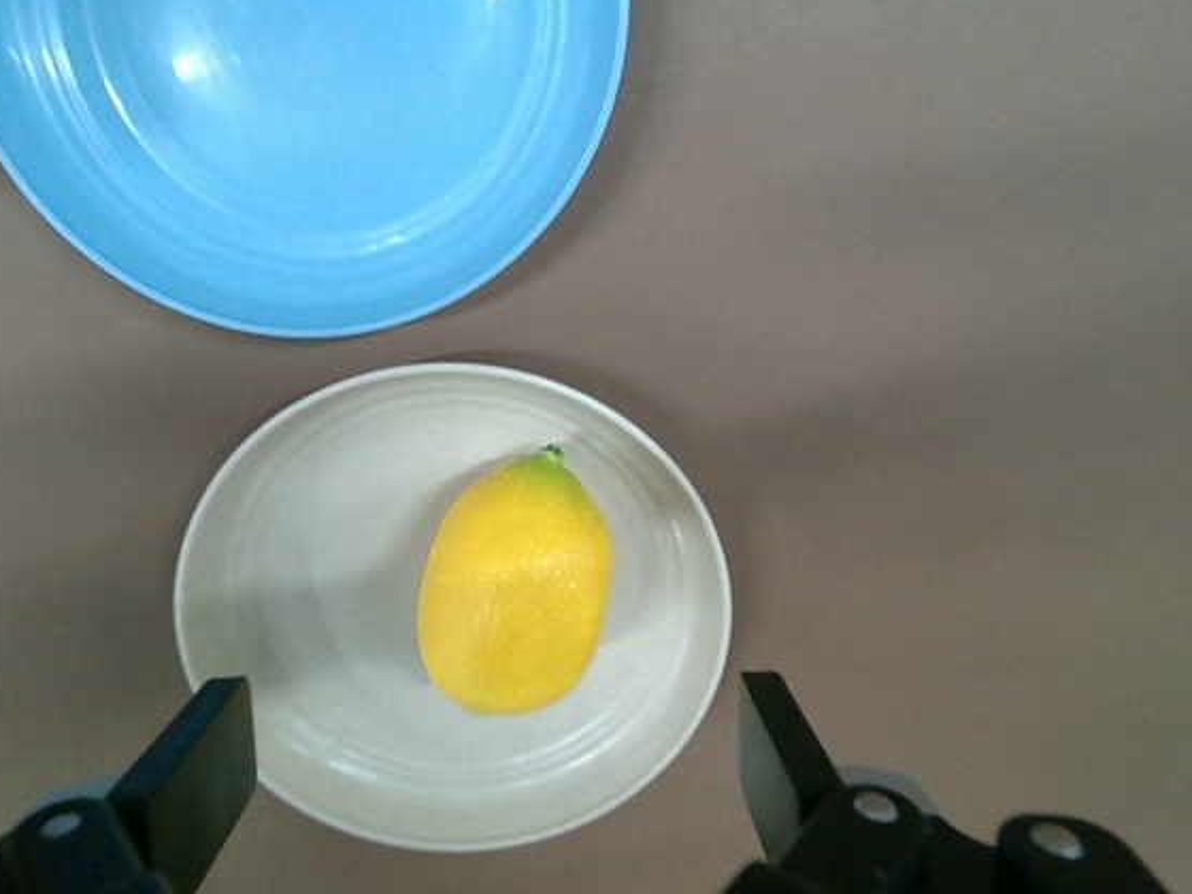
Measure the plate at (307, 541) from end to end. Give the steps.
Physical size ≈ 19.2 cm
Endpoints: (175, 607), (729, 607)
Size in pixels = 729 − 175 = 554 px
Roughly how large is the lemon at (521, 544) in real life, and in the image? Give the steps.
Physical size ≈ 8.2 cm
Endpoints: (494, 713), (537, 454)
Size in pixels = √((537 − 494)² + (713 − 454)²) = 263 px
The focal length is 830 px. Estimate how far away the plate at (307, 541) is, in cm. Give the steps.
Depth = focal length × physical size ÷ size in pixels = 830 × 19.2 ÷ 554 = 28.8 cm
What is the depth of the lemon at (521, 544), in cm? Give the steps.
Depth = focal length × physical size ÷ size in pixels = 830 × 8.2 ÷ 263 = 25.9 cm
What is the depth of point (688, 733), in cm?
30.4
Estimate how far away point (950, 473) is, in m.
0.305
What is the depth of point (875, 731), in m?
0.334
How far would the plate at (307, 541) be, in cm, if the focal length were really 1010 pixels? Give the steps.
Depth = focal length × physical size ÷ size in pixels = 1010 × 19.2 ÷ 554 = 35.0 cm
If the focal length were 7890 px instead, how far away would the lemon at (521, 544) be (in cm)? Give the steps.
Depth = focal length × physical size ÷ size in pixels = 7890 × 8.2 ÷ 263 = 246.0 cm
